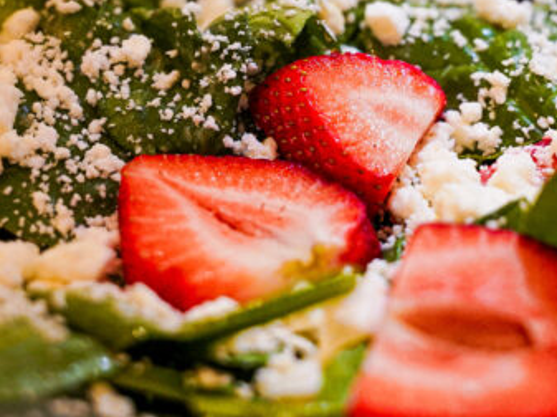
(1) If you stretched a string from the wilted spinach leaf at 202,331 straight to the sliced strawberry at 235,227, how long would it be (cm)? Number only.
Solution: 2.0
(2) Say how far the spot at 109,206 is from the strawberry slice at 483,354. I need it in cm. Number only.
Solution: 6.3
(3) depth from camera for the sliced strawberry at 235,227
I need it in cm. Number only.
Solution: 27.3
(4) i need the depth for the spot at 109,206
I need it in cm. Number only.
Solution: 28.3
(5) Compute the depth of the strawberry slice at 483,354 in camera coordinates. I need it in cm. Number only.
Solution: 24.9
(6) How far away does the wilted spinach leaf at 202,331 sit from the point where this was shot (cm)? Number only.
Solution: 25.7
